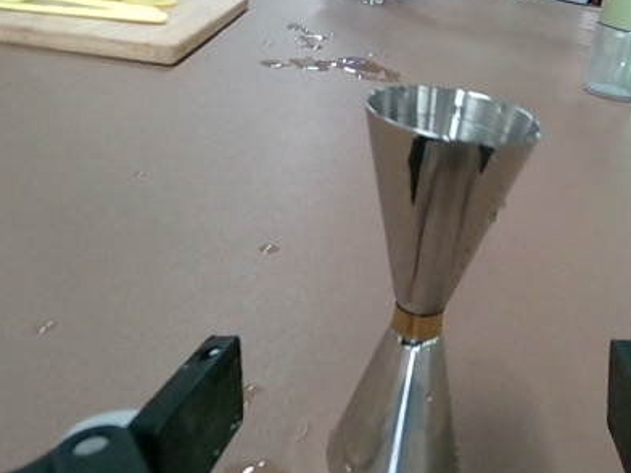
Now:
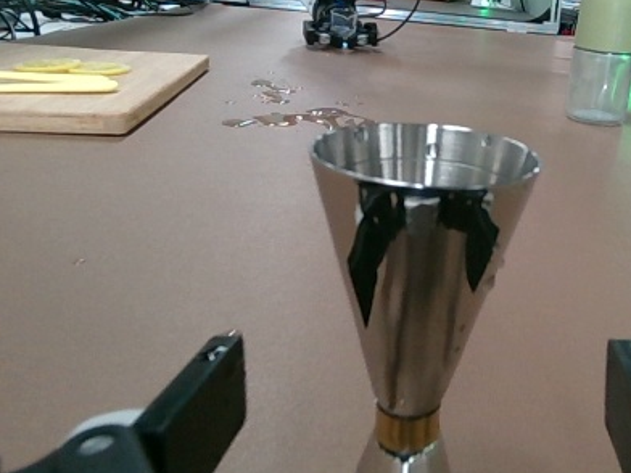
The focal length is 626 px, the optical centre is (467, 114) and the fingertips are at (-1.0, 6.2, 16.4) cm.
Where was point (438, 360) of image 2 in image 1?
[446, 273]
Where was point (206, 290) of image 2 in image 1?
[247, 209]
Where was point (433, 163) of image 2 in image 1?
[458, 121]
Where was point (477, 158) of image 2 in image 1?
[492, 121]
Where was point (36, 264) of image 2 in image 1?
[102, 172]
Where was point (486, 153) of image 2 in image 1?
[500, 118]
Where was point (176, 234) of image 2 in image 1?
[220, 159]
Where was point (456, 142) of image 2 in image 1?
[477, 107]
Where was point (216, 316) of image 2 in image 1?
[256, 231]
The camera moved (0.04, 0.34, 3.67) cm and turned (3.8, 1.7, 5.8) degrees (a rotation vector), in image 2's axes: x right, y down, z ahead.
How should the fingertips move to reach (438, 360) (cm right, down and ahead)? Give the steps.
Same point in image 1: (446, 273)
Lens distortion: small
Without the rotation = (446, 273) rotated by (-3.8, -1.7, -5.8) degrees = (445, 320)
Shift in y = 320 − 360 = -40 px
Pixels from centre = 320 − 114 = 206 px
Depth = (focal length × move down − pixels from centre × move ahead) ÷ shift = (626 × 0.34 − 206 × 3.67) ÷ (-40) = (212.84 − 756.02) ÷ (-40) = -543.18 ÷ (-40) = 13.6 cm
Right of the camera = (x − centre x) × depth ÷ focal length = (438 − 467) × 13.6 ÷ 626 = -0.6 cm
Down from the camera = (y − centre y) × depth ÷ focal length = (360 − 114) × 13.6 ÷ 626 = 5.3 cm
From the fingertips = (right, down, depth) − fingertips = (-0.6, 5.3, 13.6) − (-1.0, 6.2, 16.4) = (0.4, -0.9, -2.8) cm
If I closed now, would that point be between the fingertips? maybe
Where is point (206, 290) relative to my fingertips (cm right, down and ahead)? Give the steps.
Same point in image 1: (247, 209)
Lens distortion: small
Without the rotation = (247, 209) rotated by (-3.8, -1.7, -5.8) degrees = (236, 277)
Shift in x = 236 − 206 = 30 px
Pixels from centre = 236 − 467 = -231 px
Depth = (focal length × move right − pixels from centre × move ahead) ÷ shift = (626 × 0.04 − (-231) × 3.67) ÷ 30 = (25.04 − (-847.77)) ÷ 30 = 872.81 ÷ 30 = 29.1 cm
Right of the camera = (x − centre x) × depth ÷ focal length = (206 − 467) × 29.1 ÷ 626 = -12.1 cm
Down from the camera = (y − centre y) × depth ÷ focal length = (290 − 114) × 29.1 ÷ 626 = 8.2 cm
From the fingertips = (right, down, depth) − fingertips = (-12.1, 8.2, 29.1) − (-1.0, 6.2, 16.4) = (-11.1, 2.0, 12.7) cm
If I closed now, would that point be between the fingertips? no
